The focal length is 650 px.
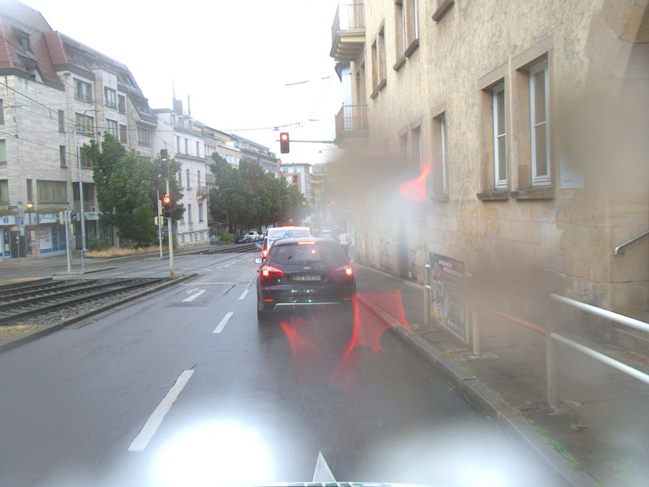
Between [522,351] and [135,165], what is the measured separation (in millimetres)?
56368

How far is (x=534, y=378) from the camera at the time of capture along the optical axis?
6.15 meters

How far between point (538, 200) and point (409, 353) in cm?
298

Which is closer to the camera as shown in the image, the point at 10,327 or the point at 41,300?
the point at 10,327

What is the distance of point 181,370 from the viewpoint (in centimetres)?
736

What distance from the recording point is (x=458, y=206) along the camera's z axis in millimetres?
13704

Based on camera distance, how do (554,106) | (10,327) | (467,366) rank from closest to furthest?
(467,366), (554,106), (10,327)

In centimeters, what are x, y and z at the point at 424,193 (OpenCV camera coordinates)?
(255, -121, 1673)

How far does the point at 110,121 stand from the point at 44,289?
5019 cm

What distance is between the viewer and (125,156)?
59733 mm

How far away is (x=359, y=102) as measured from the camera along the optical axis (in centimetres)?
3001

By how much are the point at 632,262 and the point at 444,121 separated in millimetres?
8356

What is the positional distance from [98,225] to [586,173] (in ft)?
212

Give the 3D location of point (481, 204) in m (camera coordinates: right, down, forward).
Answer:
(2.88, -0.68, 12.10)

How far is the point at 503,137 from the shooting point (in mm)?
11626

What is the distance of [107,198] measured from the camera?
60.7 m

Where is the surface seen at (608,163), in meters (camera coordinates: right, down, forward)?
(3.20, -0.86, 7.48)

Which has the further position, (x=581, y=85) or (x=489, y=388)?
(x=581, y=85)

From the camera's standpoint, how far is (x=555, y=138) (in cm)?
958

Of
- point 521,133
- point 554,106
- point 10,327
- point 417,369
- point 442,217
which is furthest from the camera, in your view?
point 442,217

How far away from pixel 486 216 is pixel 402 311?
2235 millimetres

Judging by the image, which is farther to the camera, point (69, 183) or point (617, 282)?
point (69, 183)

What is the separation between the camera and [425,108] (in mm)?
16412
